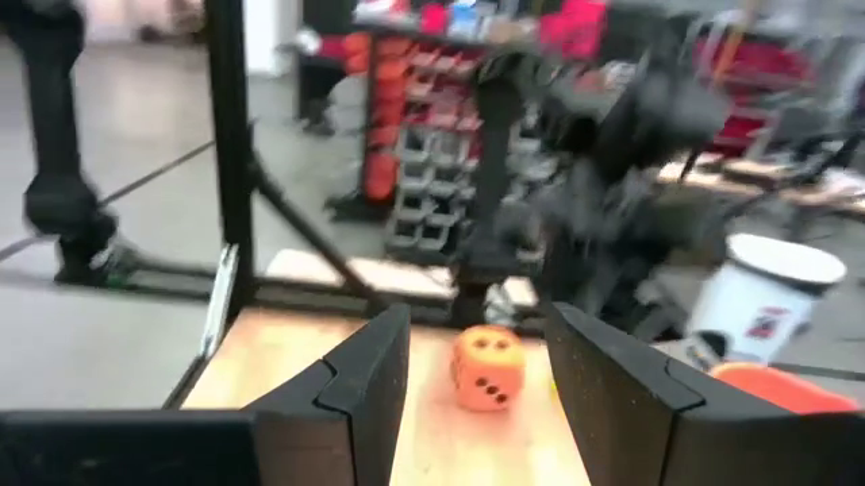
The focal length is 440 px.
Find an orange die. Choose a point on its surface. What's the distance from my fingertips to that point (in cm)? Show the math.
Where the fingertips would meet: at (476, 320), depth ≈ 10.9 cm
Orange die: at (488, 362), depth ≈ 53.6 cm
Ahead = object depth − fingertip depth = 53.6 − 10.9 = 42.7 cm
Right of the fingertips ≈ 5.6 cm
Down from the fingertips ≈ 12.5 cm
Distance = √(ahead² + right² + down²) = √(42.7² + 5.6² + 12.5²) = 44.8 cm
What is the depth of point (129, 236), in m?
2.238
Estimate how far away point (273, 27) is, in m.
4.589
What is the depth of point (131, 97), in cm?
437.9
